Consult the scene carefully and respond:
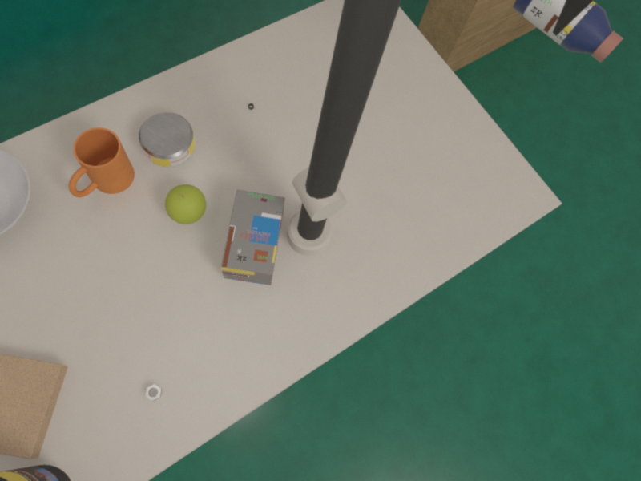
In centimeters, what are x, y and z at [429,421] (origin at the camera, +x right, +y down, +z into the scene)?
(29.7, 49.4, 142.8)

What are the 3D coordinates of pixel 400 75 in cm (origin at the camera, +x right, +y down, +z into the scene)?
(14.6, -30.2, 95.8)

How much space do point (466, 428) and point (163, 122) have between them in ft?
3.71

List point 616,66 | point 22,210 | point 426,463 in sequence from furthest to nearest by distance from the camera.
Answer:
point 616,66, point 426,463, point 22,210

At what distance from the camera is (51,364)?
703 mm

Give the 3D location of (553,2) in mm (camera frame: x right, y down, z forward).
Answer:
(247, -253, 554)

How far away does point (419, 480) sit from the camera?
1.37m

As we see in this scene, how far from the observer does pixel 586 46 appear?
561 mm

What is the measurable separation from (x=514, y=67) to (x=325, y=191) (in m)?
1.53

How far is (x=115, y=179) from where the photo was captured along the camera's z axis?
2.571 ft

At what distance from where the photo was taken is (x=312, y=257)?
0.82m

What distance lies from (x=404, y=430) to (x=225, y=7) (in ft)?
4.91

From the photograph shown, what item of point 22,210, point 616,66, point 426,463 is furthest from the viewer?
point 616,66

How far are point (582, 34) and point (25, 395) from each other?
79.8cm

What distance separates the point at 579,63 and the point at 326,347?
167.9 centimetres

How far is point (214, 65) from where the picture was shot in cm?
92.2

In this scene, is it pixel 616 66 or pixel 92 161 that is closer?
pixel 92 161

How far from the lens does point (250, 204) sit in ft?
2.54

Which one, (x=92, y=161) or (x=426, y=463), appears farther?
(x=426, y=463)

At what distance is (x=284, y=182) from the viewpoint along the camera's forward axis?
861 mm

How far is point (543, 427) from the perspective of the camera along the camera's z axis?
4.776 feet

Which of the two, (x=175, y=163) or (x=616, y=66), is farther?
(x=616, y=66)

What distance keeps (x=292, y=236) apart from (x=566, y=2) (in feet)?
1.50
